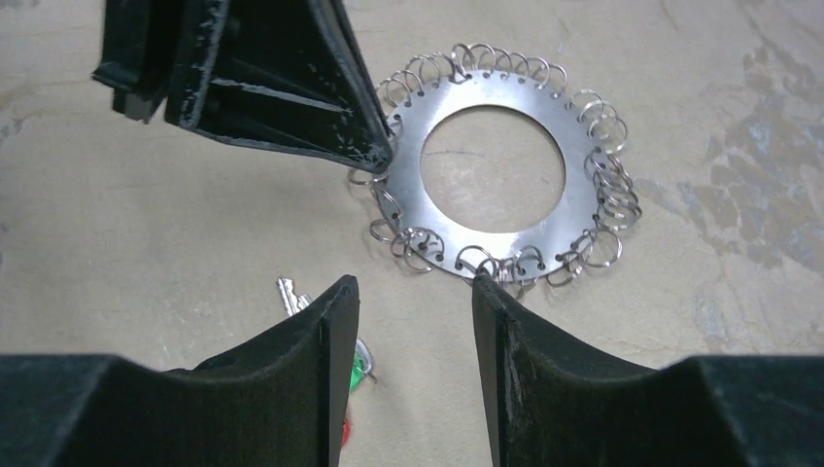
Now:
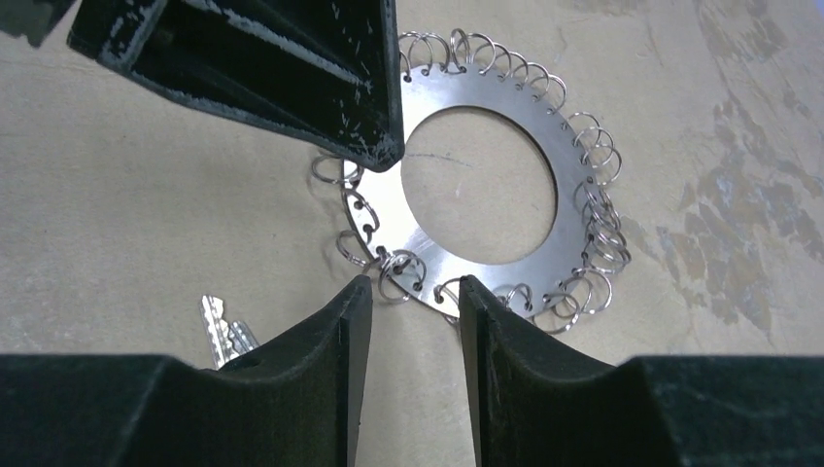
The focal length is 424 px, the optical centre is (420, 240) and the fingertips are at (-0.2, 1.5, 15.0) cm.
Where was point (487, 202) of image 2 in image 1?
[498, 183]
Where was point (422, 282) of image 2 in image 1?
[443, 254]
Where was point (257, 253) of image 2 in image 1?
[315, 244]
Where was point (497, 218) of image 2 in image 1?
[508, 195]
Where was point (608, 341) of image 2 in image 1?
[627, 292]
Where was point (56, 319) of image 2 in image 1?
[189, 300]
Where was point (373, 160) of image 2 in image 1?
[370, 164]
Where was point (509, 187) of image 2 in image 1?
[519, 167]
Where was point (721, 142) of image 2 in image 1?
[754, 90]
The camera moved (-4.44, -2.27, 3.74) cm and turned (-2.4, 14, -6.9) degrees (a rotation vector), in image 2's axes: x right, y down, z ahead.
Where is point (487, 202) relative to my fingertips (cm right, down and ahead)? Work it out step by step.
In image 1: (498, 183)
Lens distortion: small
Corrected for the turn = (498, 183) rotated by (2.4, -14, 6.9) degrees = (401, 169)
Shift in x = 401 - 487 = -86 px
Pixels from centre = 401 - 420 = -19 px
Depth = (focal length × move right - pixels from centre × move ahead) / shift = (424 × (-4.44) - (-19) × 3.74) / (-86) = (-1882.56 - (-71.06)) / (-86) = -1811.5 / (-86) = 21.1 cm
Right of the camera = (x - centre x) × depth / focal length = (487 - 420) × 21.1 / 424 = 3.3 cm
Down from the camera = (y - centre y) × depth / focal length = (202 - 240) × 21.1 / 424 = -1.9 cm
From the fingertips = (right, down, depth) - fingertips = (3.3, -1.9, 21.1) - (-0.2, 1.5, 15.0) = (3.5, -3.4, 6.1) cm
Between the fingers? no
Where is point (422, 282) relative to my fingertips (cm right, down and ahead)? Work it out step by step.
In image 1: (443, 254)
Lens distortion: small
Corrected for the turn = (443, 254) rotated by (2.4, -14, 6.9) degrees = (338, 233)
Shift in x = 338 - 422 = -84 px
Pixels from centre = 338 - 420 = -82 px
Depth = (focal length × move right - pixels from centre × move ahead) / shift = (424 × (-4.44) - (-82) × 3.74) / (-84) = (-1882.56 - (-306.68)) / (-84) = -1575.88 / (-84) = 18.8 cm
Right of the camera = (x - centre x) × depth / focal length = (422 - 420) × 18.8 / 424 = 0.1 cm
Down from the camera = (y - centre y) × depth / focal length = (282 - 240) × 18.8 / 424 = 1.9 cm
From the fingertips = (right, down, depth) - fingertips = (0.1, 1.9, 18.8) - (-0.2, 1.5, 15.0) = (0.3, 0.4, 3.8) cm
Between the fingers? no
